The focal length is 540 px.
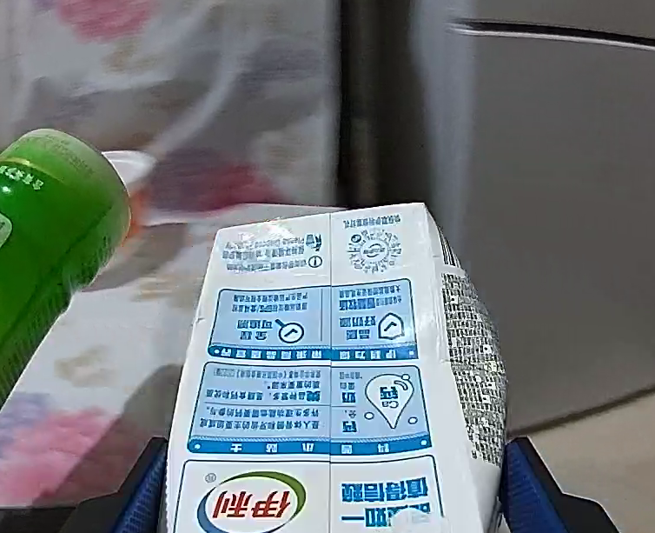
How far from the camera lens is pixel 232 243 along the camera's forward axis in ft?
0.52

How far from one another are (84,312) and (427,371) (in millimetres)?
317

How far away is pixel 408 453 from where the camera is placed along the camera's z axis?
0.331 ft

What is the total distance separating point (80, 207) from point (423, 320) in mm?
132

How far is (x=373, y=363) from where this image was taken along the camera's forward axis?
0.399 feet

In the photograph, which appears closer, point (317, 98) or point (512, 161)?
point (317, 98)

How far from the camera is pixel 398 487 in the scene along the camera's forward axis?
0.10 m

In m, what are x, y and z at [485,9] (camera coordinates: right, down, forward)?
(0.144, -0.241, 0.442)

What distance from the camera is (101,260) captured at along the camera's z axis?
0.642 ft

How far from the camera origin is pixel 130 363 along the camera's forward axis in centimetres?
30.5

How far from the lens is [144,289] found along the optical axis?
38.3cm

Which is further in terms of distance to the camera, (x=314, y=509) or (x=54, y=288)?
(x=54, y=288)

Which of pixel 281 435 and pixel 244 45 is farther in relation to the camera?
pixel 244 45

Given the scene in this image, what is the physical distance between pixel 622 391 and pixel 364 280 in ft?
2.80

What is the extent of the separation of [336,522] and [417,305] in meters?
0.06

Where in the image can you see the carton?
[333,406]

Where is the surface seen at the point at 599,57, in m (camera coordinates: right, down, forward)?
(0.281, -0.224, 0.479)

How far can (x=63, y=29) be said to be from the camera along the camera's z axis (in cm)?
42.4
